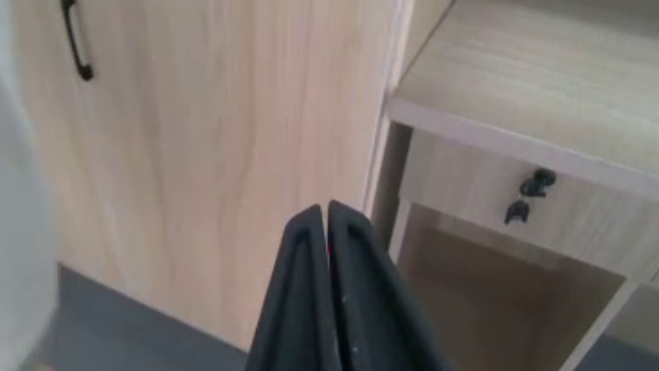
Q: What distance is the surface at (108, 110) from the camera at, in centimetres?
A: approximately 80.9 centimetres
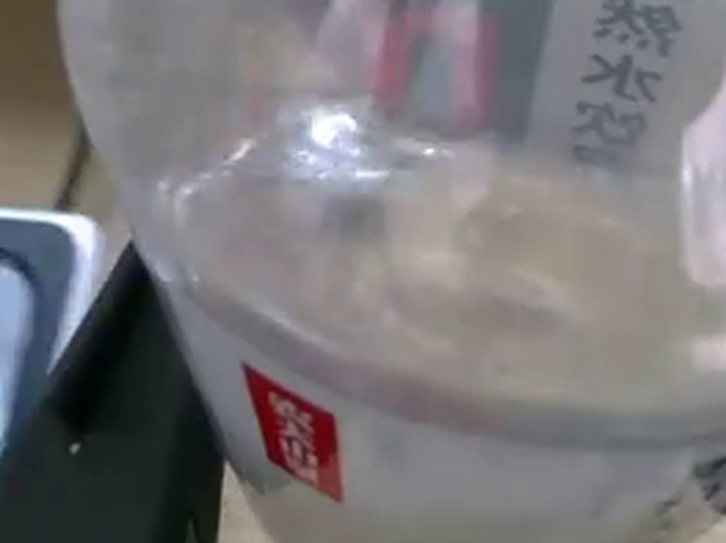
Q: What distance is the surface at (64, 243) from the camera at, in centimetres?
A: approximately 21.9 centimetres
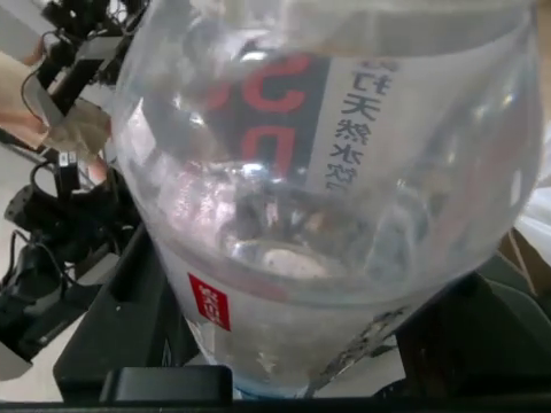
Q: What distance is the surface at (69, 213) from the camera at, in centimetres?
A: approximately 48.6 centimetres
